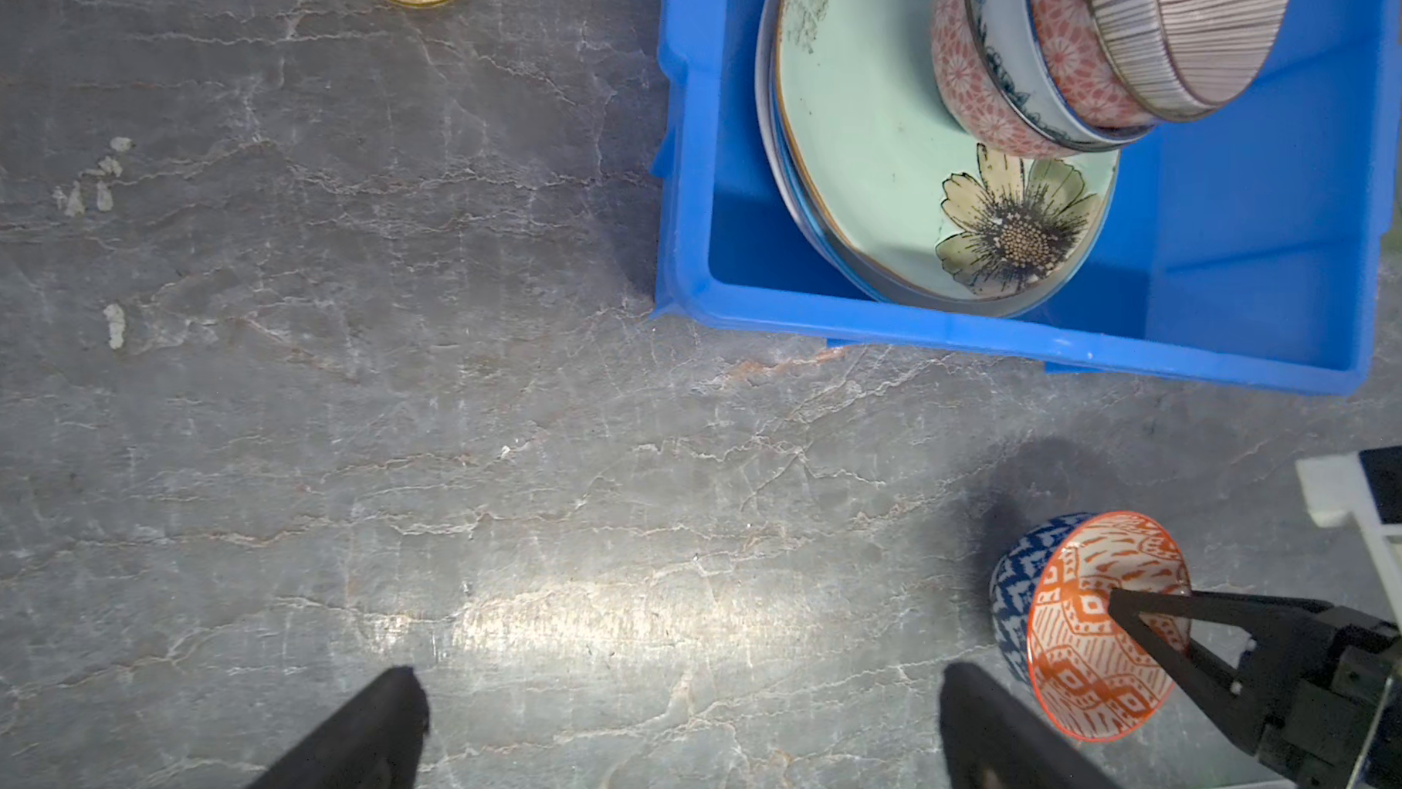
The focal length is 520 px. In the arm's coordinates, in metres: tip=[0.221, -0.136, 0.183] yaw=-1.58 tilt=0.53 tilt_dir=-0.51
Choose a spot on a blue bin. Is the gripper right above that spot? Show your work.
Blue bin: at (1224, 286)
Spot straight below the gripper: (569, 507)
Gap right in the picture: about 0.378 m
Gap up in the picture: about 0.112 m
Picture right, in the arm's axes = (cos(yaw), sin(yaw)) = (cos(-1.58), sin(-1.58)) = (-0.009, -1.000)
Picture up, in the arm's axes = (-sin(yaw), cos(yaw)) = (1.000, -0.009)
Move = gap right * picture right + gap up * picture up = 0.378 * (-0.009, -1.000) + 0.112 * (1.000, -0.009) = (0.109, -0.379) m
Target = tip + move = (0.221, -0.136) + (0.109, -0.379) = (0.330, -0.515) m
Distance to move = sqrt(0.109^2 + (-0.379)^2) = 0.394 m
Lined up (within 0.02 m)? 0.394 >= 0.02, so no
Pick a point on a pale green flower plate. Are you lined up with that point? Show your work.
Pale green flower plate: at (972, 221)
Spot straight below the gripper: (569, 507)
Gap right in the picture: about 0.201 m
Gap up in the picture: about 0.136 m
Picture right, in the arm's axes = (cos(yaw), sin(yaw)) = (cos(-1.58), sin(-1.58)) = (-0.009, -1.000)
Picture up, in the arm's axes = (-sin(yaw), cos(yaw)) = (1.000, -0.009)
Move = gap right * picture right + gap up * picture up = 0.201 * (-0.009, -1.000) + 0.136 * (1.000, -0.009) = (0.134, -0.202) m
Target = tip + move = (0.221, -0.136) + (0.134, -0.202) = (0.355, -0.338) m
Distance to move = sqrt(0.134^2 + (-0.202)^2) = 0.242 m
Lined up (within 0.02 m)? 0.242 >= 0.02, so no
